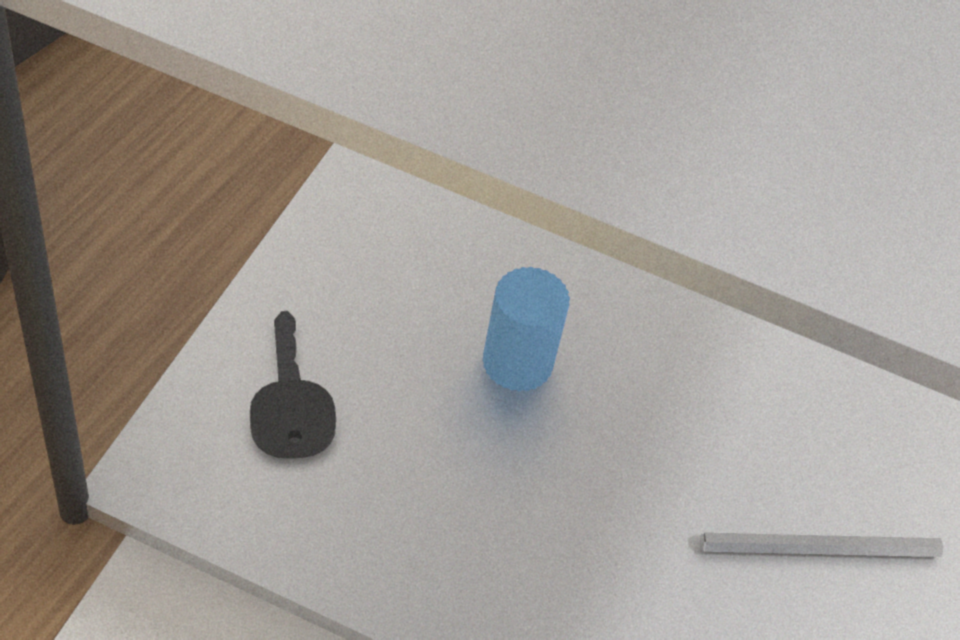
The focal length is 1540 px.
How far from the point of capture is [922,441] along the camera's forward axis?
444 mm

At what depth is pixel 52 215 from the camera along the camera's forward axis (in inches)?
18.45

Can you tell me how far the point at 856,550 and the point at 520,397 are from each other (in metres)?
0.101

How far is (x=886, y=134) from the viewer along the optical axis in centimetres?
26.2

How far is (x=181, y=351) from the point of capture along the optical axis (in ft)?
1.423

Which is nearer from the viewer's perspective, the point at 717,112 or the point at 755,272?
the point at 755,272

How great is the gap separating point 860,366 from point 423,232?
0.449 feet

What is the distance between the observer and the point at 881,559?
41.8 centimetres

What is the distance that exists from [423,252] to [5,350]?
0.408 ft

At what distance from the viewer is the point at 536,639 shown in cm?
39.2

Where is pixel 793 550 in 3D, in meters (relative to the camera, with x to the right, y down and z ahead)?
(0.084, 0.062, 0.413)

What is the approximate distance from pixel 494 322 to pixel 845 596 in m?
0.119

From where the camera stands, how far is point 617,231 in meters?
0.243

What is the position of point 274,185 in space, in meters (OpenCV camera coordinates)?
(-0.065, -0.042, 0.486)

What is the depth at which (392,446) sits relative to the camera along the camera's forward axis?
0.423 m

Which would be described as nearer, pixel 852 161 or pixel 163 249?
pixel 852 161

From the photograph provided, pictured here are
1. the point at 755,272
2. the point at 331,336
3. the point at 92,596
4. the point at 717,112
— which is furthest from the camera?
the point at 331,336
